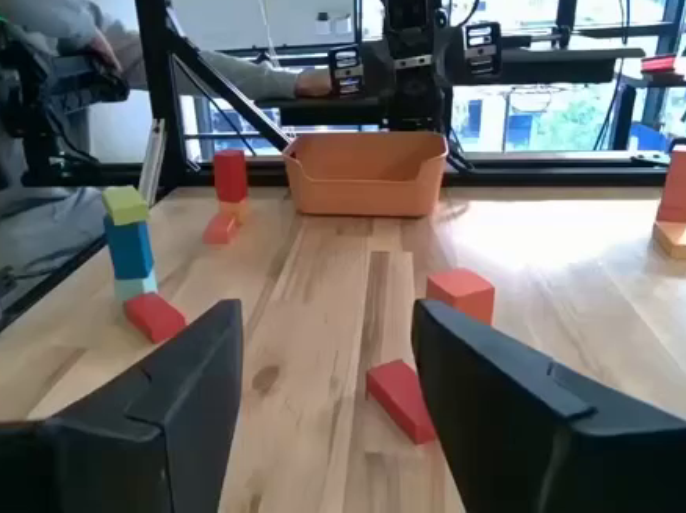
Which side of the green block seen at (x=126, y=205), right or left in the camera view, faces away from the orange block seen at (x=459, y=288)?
left
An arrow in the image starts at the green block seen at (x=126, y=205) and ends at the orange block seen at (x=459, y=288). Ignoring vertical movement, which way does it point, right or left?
right
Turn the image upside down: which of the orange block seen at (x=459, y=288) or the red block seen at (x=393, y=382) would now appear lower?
the orange block
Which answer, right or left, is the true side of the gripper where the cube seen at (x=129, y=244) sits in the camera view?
left
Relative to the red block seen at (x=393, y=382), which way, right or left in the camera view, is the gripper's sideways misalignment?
left
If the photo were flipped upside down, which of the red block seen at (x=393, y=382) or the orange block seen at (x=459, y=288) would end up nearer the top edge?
the red block
